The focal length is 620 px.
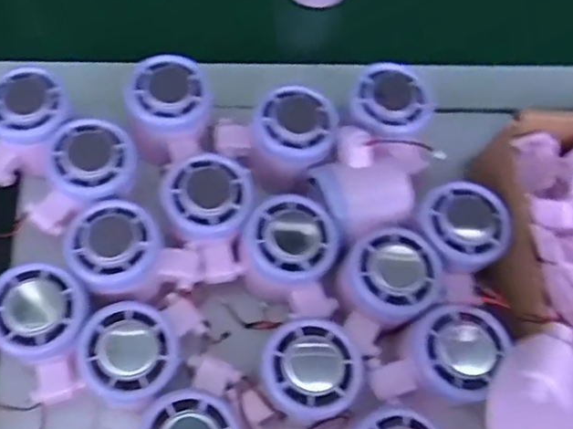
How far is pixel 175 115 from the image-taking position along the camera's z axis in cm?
39.8

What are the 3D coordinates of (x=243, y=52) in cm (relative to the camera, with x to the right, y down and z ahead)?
(-6.6, -23.5, 93.0)

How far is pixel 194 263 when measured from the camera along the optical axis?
0.374 meters

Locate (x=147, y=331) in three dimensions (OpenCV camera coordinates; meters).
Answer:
(-0.077, 0.065, 0.334)

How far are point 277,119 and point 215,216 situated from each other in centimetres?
8.0

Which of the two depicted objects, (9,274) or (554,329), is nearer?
(554,329)

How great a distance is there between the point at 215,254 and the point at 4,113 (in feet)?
0.525

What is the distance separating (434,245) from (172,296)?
0.161 meters

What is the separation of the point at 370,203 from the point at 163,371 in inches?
6.64

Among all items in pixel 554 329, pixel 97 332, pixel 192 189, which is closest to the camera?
pixel 554 329

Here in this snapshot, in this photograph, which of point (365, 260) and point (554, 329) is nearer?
point (554, 329)

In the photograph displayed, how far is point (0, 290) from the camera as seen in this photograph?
328mm

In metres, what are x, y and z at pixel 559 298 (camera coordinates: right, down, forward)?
(0.153, 0.048, 0.377)

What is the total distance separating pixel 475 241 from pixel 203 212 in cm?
16.5

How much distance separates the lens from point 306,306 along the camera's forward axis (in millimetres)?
386

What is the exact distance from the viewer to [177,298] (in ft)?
1.214

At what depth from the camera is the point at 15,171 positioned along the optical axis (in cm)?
39.7

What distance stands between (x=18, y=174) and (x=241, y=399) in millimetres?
211

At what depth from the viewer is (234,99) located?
497 millimetres

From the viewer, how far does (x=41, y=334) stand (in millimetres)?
324

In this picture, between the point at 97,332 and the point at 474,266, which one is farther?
the point at 474,266

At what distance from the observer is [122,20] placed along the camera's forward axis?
2.896 ft

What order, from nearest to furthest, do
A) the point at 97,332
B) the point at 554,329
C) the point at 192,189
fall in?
the point at 554,329, the point at 97,332, the point at 192,189
